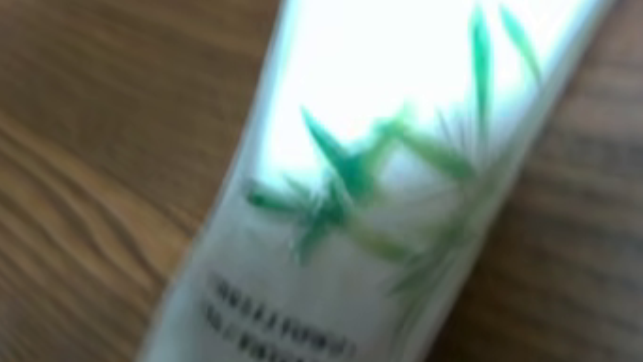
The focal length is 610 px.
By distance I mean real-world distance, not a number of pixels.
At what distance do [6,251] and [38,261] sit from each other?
1.2 cm

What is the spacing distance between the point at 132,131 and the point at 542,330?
0.341 feet

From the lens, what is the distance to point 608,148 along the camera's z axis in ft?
0.364

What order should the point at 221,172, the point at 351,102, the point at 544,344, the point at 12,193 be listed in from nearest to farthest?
the point at 351,102 < the point at 544,344 < the point at 221,172 < the point at 12,193

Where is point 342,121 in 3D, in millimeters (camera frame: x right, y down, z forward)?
(2, -6, 68)

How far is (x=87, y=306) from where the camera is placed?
5.69 inches

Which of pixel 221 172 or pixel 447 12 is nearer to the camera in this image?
pixel 447 12

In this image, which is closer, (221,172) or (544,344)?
(544,344)

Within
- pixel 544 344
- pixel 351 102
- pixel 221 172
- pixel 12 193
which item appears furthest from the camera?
pixel 12 193

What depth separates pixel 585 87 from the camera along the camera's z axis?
115 mm

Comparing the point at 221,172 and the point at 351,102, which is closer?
the point at 351,102

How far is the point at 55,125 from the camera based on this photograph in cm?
16.3

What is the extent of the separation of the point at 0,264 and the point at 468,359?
123 mm

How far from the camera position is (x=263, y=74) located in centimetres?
14.1

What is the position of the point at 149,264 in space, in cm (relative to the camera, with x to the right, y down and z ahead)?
(-4.1, 2.0, 14.1)

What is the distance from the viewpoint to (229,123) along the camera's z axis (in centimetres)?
14.2

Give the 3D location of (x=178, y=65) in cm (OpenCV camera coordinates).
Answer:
(-3.6, -2.9, 15.2)

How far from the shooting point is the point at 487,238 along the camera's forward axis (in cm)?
11.5

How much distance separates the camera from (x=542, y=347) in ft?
0.351

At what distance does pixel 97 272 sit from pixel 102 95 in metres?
0.047

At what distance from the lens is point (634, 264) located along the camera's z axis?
105 mm
